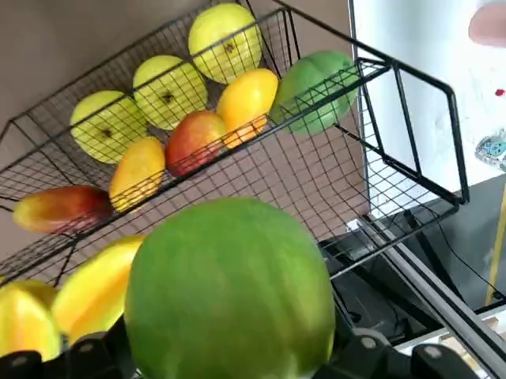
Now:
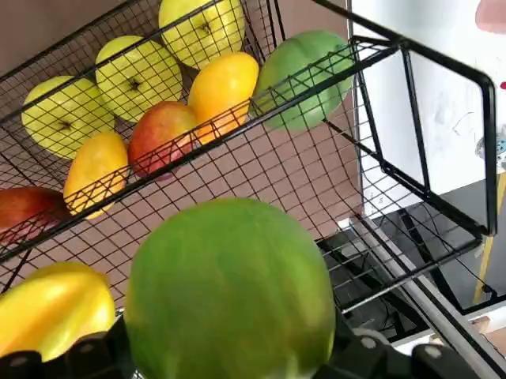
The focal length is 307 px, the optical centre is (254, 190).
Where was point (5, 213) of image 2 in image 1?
[65, 207]
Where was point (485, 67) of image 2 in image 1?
[479, 77]
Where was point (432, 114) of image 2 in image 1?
[431, 121]
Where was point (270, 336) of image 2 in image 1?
moved
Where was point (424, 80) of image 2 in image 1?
[424, 89]
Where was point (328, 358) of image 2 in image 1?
on the gripper
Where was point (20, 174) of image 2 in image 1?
[62, 179]
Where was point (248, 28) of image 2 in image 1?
[264, 47]
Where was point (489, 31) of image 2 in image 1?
[481, 45]
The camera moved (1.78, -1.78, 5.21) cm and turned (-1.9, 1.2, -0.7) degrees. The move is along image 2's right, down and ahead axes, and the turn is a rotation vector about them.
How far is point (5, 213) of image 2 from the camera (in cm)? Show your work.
Same point in image 1: (65, 207)
Lens distortion: small
With the camera's turn undone = (65, 207) rotated by (1.9, -1.2, 0.7) degrees = (56, 195)
Shift in x = 56 - 5 = 51 px
Pixels from centre = 56 - 254 = -198 px
Depth = (focal length · move right - pixels from centre · move ahead) / shift = (307 · 1.78 - (-198) · 5.21) / 51 = (546.46 - (-1031.58)) / 51 = 1578.04 / 51 = 30.9 cm
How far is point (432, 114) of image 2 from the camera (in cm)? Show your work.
Same point in image 1: (431, 121)
Lens distortion: small
With the camera's turn undone = (431, 121) rotated by (1.9, -1.2, 0.7) degrees = (425, 113)
Shift in x = 425 - 432 = -7 px, too small to triangulate
Depth ≈ 60.0 cm
